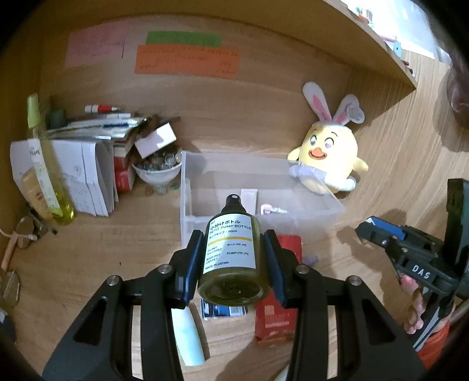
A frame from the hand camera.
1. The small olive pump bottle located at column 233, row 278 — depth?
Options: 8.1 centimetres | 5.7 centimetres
8.1 centimetres
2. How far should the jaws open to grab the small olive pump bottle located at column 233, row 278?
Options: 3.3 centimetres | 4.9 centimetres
3.3 centimetres
